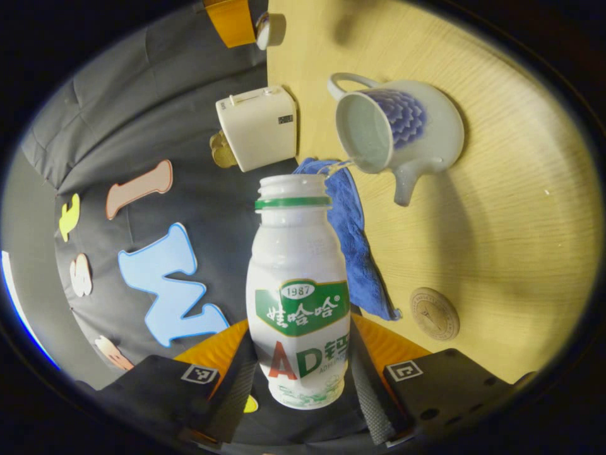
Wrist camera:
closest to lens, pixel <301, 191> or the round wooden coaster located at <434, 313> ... pixel <301, 191>
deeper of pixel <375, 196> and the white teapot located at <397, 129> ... pixel <375, 196>
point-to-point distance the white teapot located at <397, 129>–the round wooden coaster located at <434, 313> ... 253 mm
